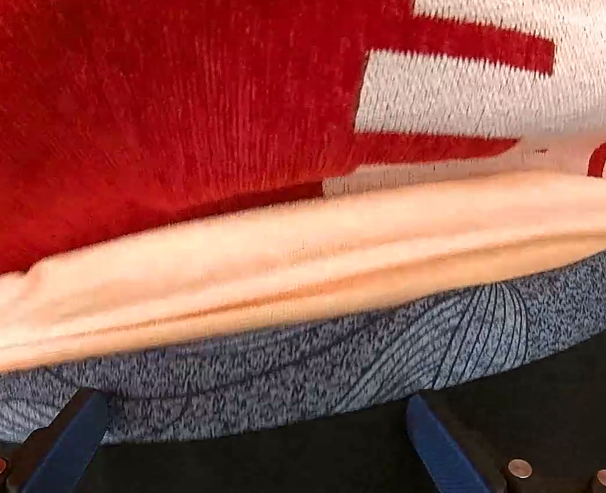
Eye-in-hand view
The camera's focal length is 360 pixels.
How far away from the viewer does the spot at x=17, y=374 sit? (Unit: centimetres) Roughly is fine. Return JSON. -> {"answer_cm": 11}
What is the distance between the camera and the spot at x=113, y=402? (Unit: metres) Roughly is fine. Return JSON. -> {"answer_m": 0.11}
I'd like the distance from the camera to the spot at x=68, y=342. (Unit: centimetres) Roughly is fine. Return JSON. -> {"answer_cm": 12}
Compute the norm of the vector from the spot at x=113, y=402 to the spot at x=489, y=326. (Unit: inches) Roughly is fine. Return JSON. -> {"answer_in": 6}
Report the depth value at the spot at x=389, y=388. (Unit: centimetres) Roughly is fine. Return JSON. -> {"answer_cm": 12}
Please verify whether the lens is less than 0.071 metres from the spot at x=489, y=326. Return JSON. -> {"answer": false}
